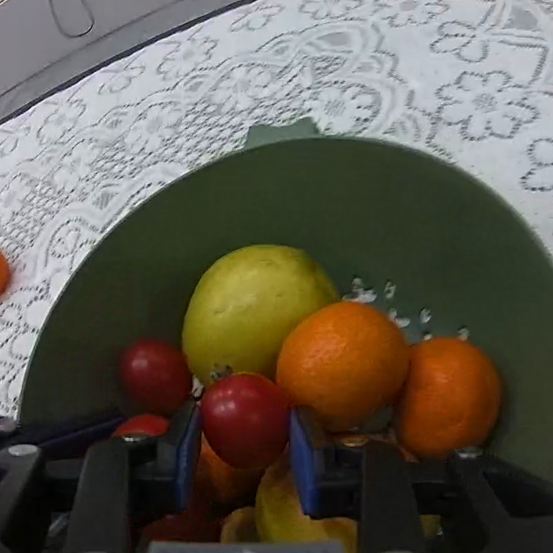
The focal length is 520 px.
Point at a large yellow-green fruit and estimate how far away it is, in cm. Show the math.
Position in the image: (256, 292)
Edge pixels: (197, 375), (300, 250)
Size in the image = √((300 - 197)² + (375 - 250)²) = 162 px
Real size ≈ 6.6 cm
Distance from the camera = focal length · real size / size in the image = 520 · 6.6 / 162 = 21.2 cm
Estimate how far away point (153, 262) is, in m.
0.223
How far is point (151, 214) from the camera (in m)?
0.214
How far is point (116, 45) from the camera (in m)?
1.466
